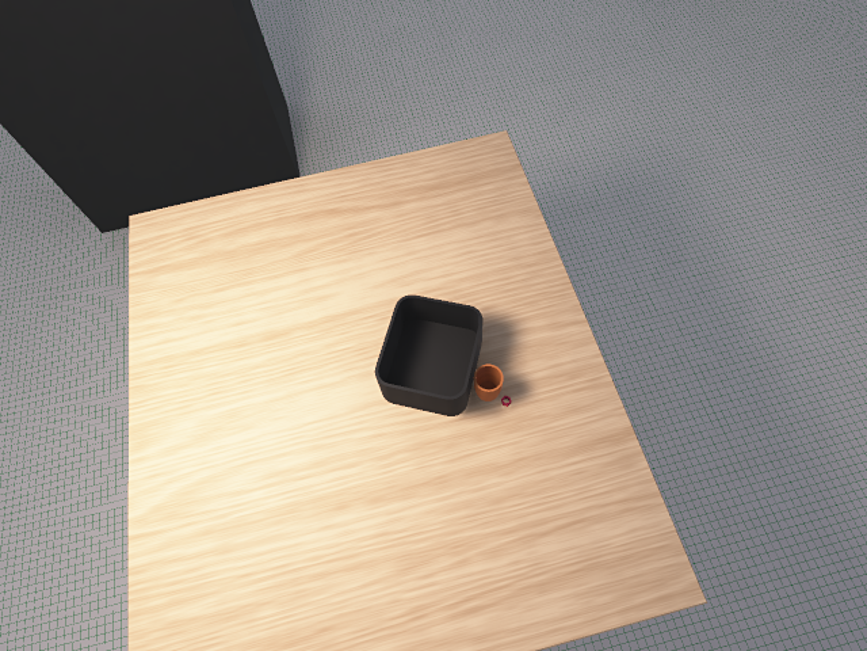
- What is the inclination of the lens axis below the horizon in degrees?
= 62
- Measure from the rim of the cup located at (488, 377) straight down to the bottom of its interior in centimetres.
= 5.8
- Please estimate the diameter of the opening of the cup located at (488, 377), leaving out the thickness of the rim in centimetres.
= 4.3
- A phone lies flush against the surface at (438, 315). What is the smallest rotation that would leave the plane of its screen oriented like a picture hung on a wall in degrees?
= 0
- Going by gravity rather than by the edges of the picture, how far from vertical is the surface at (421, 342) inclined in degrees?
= 90
